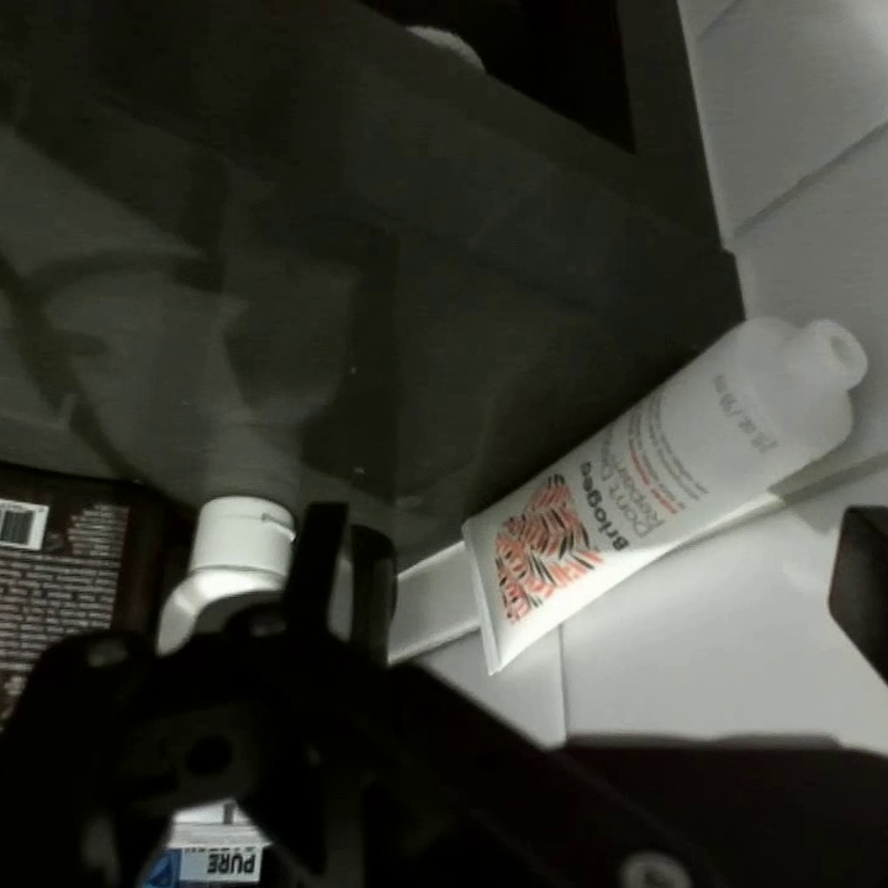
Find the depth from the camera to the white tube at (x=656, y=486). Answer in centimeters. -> 18.7 centimeters
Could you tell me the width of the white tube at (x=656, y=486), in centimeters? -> 3.1 centimeters
